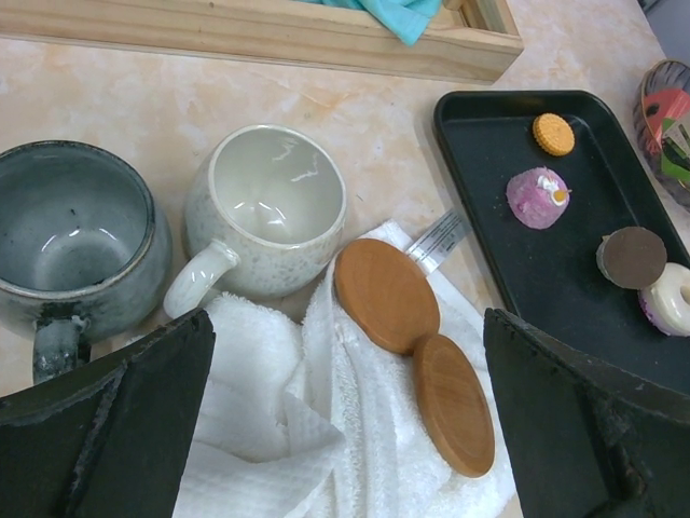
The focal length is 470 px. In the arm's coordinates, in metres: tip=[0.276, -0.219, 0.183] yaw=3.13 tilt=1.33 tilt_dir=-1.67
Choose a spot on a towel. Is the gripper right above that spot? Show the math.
Towel: pixel (312, 447)
Where the gripper would land: (276, 381)
Offset right in the image ≈ 0.013 m
Offset up in the image ≈ -0.034 m
Image right, in the arm's axes = (cos(yaw), sin(yaw)) = (cos(3.13), sin(3.13)) = (-1.000, 0.012)
Image up, in the arm's axes = (-sin(yaw), cos(yaw)) = (-0.012, -1.000)
Move = offset right * image right + offset up * image up = 0.013 * (-1.000, 0.012) + (-0.034) * (-0.012, -1.000) = (-0.013, 0.034) m
Goal = tip + move = (0.276, -0.219) + (-0.013, 0.034) = (0.263, -0.185) m
Distance to move = sqrt((-0.013)^2 + 0.034^2) = 0.036 m
Lined up (within 0.02 m)? 0.036 >= 0.02, so no
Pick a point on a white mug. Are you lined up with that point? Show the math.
White mug: pixel (264, 204)
Where the gripper would land: (276, 381)
Offset right in the image ≈ -0.009 m
Offset up in the image ≈ 0.129 m
Image right, in the arm's axes = (cos(yaw), sin(yaw)) = (cos(3.13), sin(3.13)) = (-1.000, 0.012)
Image up, in the arm's axes = (-sin(yaw), cos(yaw)) = (-0.012, -1.000)
Move = offset right * image right + offset up * image up = -0.009 * (-1.000, 0.012) + 0.129 * (-0.012, -1.000) = (0.007, -0.129) m
Goal = tip + move = (0.276, -0.219) + (0.007, -0.129) = (0.283, -0.348) m
Distance to move = sqrt(0.007^2 + (-0.129)^2) = 0.129 m
Lined up (within 0.02 m)? 0.129 >= 0.02, so no
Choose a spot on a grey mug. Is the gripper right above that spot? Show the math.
Grey mug: pixel (61, 232)
Where the gripper would land: (276, 381)
Offset right in the image ≈ -0.128 m
Offset up in the image ≈ 0.087 m
Image right, in the arm's axes = (cos(yaw), sin(yaw)) = (cos(3.13), sin(3.13)) = (-1.000, 0.012)
Image up, in the arm's axes = (-sin(yaw), cos(yaw)) = (-0.012, -1.000)
Move = offset right * image right + offset up * image up = -0.128 * (-1.000, 0.012) + 0.087 * (-0.012, -1.000) = (0.127, -0.089) m
Goal = tip + move = (0.276, -0.219) + (0.127, -0.089) = (0.403, -0.308) m
Distance to move = sqrt(0.127^2 + (-0.089)^2) = 0.155 m
Lined up (within 0.02 m)? 0.155 >= 0.02, so no
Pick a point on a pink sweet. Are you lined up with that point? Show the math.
Pink sweet: pixel (538, 189)
Where the gripper would land: (276, 381)
Offset right in the image ≈ 0.226 m
Offset up in the image ≈ 0.185 m
Image right, in the arm's axes = (cos(yaw), sin(yaw)) = (cos(3.13), sin(3.13)) = (-1.000, 0.012)
Image up, in the arm's axes = (-sin(yaw), cos(yaw)) = (-0.012, -1.000)
Move = offset right * image right + offset up * image up = 0.226 * (-1.000, 0.012) + 0.185 * (-0.012, -1.000) = (-0.228, -0.182) m
Goal = tip + move = (0.276, -0.219) + (-0.228, -0.182) = (0.048, -0.401) m
Distance to move = sqrt((-0.228)^2 + (-0.182)^2) = 0.292 m
Lined up (within 0.02 m)? 0.292 >= 0.02, so no
